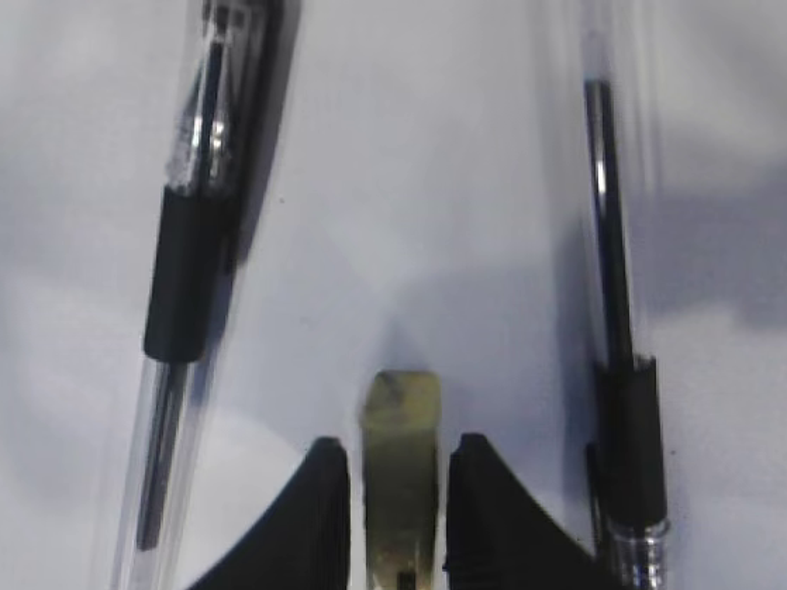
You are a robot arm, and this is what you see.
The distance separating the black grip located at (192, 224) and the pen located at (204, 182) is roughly 7 mm.
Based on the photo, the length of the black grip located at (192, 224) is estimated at 29 mm.
